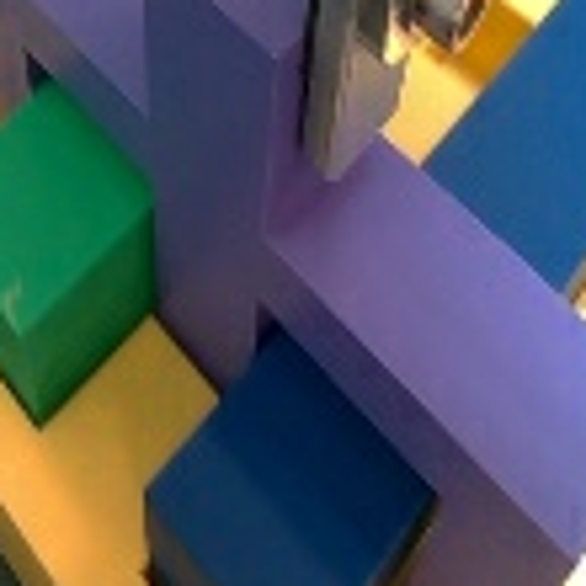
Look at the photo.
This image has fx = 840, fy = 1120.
[request] Of the spot at pixel (82, 386) and the spot at pixel (423, 263), which lies nearer to the camera?
[reply] The nearer one is the spot at pixel (423, 263).
[request] What distance is the spot at pixel (13, 535) from the camera at, in cm?
[reply] Close to 18.4 cm.
[request] I'm trying to tell which is farther from the camera, the spot at pixel (343, 311) or the spot at pixel (93, 530).
[reply] The more distant is the spot at pixel (93, 530).
[request] Could you estimate how far the spot at pixel (167, 274) is from the camera, in cm?
[reply] Its depth is about 18.7 cm.
[request] Distance of the spot at pixel (359, 402) from the lens, in cm?
[reply] Its depth is about 15.2 cm.
[request] How far apart, point to point, are the spot at pixel (167, 274) and the spot at pixel (343, 311), in cm?
[reply] Roughly 5.7 cm in a straight line.
